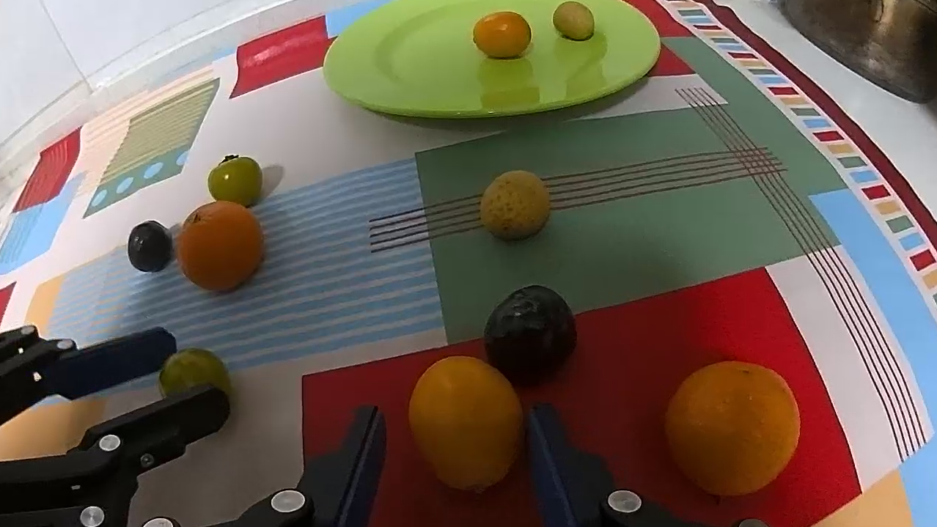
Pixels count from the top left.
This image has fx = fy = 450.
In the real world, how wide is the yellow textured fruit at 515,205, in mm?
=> About 26mm across.
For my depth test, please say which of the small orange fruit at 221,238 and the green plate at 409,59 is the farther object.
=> It would be the green plate.
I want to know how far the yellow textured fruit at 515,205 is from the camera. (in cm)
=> The yellow textured fruit at 515,205 sits about 16.3cm away.
